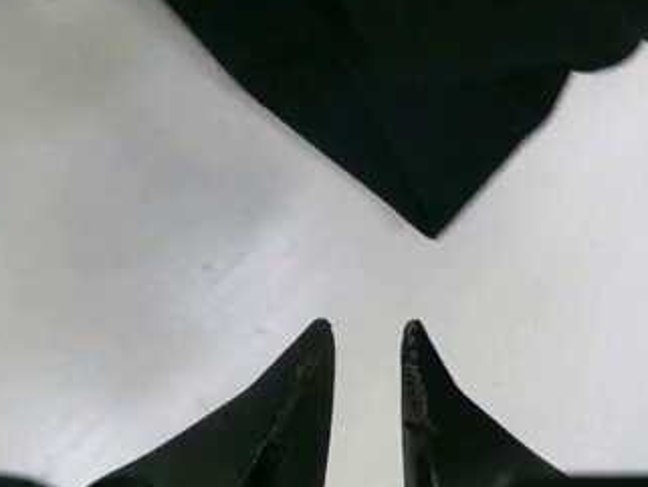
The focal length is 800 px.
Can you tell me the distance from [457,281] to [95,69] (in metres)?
0.133

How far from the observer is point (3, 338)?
21.2 centimetres

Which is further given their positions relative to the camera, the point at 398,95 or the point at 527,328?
the point at 527,328

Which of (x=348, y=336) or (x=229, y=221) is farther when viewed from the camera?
(x=348, y=336)

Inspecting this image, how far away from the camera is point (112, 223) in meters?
0.215

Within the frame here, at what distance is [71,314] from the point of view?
21.7 centimetres

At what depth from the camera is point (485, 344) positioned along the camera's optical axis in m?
0.281

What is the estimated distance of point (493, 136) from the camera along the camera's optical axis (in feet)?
0.810

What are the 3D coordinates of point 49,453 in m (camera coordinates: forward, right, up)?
(0.226, -0.076, -0.058)

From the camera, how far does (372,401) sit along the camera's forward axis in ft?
0.876

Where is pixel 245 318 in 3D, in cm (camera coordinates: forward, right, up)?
(23.9, -2.3, -2.2)

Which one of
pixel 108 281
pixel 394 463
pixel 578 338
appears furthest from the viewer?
pixel 578 338

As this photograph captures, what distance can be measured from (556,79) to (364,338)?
0.104 meters

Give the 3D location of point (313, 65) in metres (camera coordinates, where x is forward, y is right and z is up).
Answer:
(0.217, -0.002, 0.048)

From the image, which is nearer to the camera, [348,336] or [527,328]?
[348,336]

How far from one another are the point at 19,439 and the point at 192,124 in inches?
3.83

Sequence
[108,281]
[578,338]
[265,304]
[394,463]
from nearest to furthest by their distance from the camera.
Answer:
[108,281], [265,304], [394,463], [578,338]

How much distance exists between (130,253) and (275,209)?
4.2 cm

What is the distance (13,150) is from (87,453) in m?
0.088

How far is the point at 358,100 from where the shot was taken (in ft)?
0.738

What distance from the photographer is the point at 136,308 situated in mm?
224

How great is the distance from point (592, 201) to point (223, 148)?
0.460ft

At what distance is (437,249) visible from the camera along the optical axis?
0.852 ft
